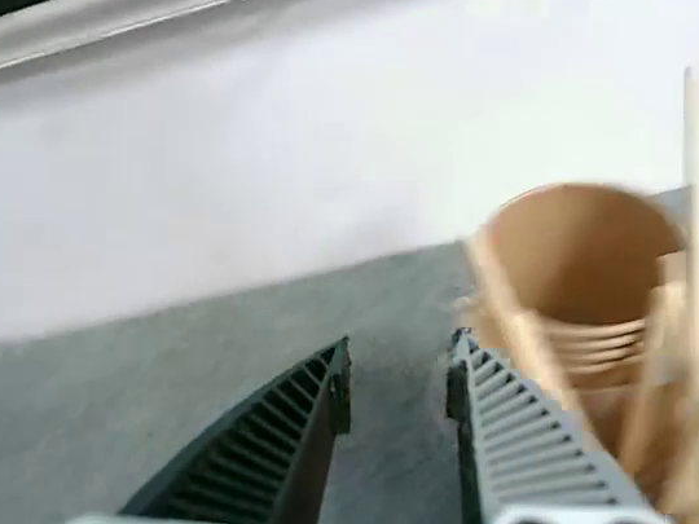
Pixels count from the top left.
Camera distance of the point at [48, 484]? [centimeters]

41.7

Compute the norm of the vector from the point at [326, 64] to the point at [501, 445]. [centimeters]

34.8

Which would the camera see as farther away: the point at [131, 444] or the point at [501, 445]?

point at [131, 444]

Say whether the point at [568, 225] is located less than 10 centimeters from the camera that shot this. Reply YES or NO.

NO

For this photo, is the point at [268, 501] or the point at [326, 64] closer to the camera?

point at [268, 501]

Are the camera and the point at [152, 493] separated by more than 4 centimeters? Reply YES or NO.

YES

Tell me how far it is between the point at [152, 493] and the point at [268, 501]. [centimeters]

1.6

